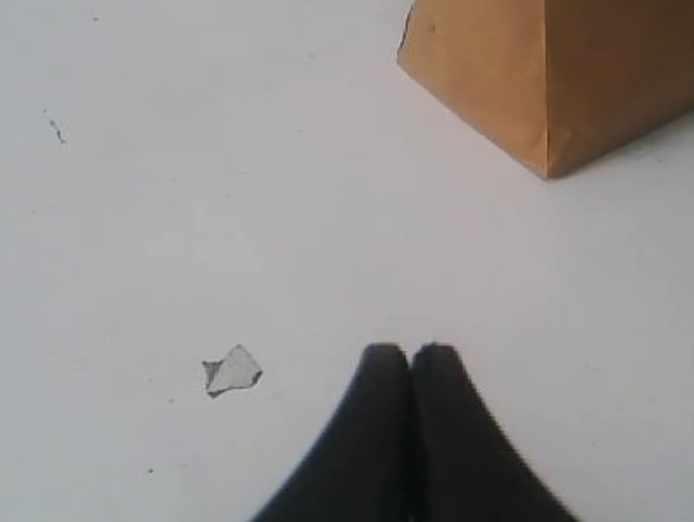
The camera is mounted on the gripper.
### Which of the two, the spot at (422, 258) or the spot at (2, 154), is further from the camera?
spot at (2, 154)

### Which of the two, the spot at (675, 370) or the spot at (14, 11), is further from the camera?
spot at (14, 11)

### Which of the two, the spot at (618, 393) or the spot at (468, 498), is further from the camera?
spot at (618, 393)

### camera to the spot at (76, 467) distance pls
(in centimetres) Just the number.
30.7

